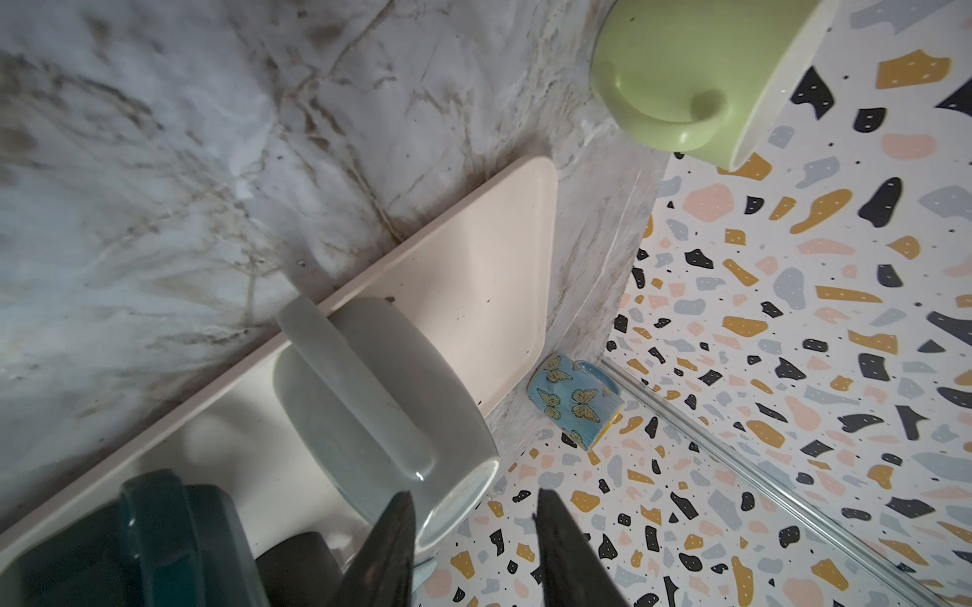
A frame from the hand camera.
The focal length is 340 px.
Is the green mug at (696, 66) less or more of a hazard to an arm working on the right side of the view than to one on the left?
More
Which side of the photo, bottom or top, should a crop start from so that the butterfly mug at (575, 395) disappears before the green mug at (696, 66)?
Bottom
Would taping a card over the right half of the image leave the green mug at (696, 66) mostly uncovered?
No
